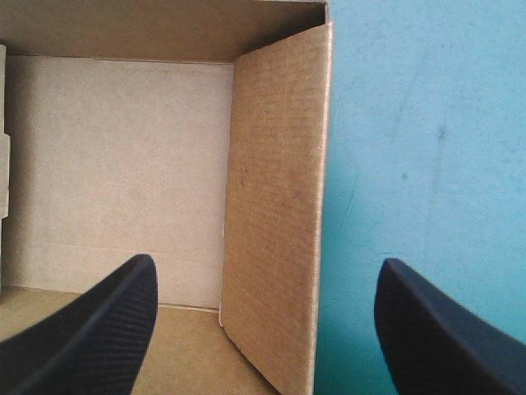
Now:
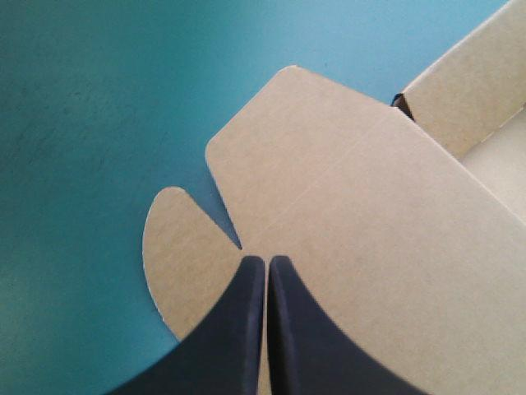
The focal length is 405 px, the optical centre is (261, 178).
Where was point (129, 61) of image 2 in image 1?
out of view
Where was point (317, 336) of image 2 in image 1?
on the gripper
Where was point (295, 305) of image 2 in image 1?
on the gripper
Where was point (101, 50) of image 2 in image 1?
out of view
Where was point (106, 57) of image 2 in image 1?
out of view
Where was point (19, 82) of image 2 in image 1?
out of view
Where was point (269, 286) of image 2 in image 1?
on the gripper
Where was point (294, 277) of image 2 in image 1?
on the gripper
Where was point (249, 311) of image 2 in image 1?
on the gripper
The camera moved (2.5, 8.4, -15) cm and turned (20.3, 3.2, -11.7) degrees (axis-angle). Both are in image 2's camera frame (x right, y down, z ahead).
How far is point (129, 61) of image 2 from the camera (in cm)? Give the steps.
Same point in image 1: out of view, so can't triangulate
Estimated depth: about 48.0 cm
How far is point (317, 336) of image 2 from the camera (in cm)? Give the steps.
Same point in image 1: it moves with the camera, so can't triangulate
Estimated depth: about 7.8 cm
